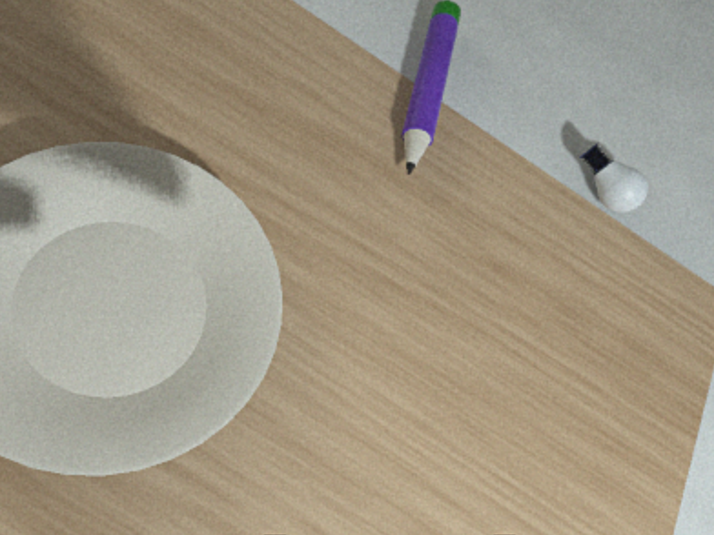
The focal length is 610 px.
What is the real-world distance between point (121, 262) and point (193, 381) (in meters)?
0.062

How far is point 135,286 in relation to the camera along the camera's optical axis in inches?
10.37

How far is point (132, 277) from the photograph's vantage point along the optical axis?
264 mm

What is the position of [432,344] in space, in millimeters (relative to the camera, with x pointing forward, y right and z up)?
(303, 37, -38)

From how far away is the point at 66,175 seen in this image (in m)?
0.260

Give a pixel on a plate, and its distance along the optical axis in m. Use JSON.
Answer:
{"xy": [95, 308], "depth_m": 0.255}

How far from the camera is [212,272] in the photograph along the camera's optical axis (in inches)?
10.78

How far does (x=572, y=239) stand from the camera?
356 millimetres

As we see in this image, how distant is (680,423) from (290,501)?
8.50 inches

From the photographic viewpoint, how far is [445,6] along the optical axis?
0.368 meters

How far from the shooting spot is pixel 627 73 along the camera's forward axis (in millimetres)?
425

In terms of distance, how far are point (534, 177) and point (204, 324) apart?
21.1 cm

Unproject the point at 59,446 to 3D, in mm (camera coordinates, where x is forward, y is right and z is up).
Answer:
(221, -110, -66)

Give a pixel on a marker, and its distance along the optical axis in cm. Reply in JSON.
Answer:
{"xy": [430, 82], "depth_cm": 34.2}

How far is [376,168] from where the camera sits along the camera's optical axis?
1.085ft

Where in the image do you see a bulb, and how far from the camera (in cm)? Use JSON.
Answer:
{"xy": [616, 181], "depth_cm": 35.3}

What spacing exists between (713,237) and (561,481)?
0.198 m
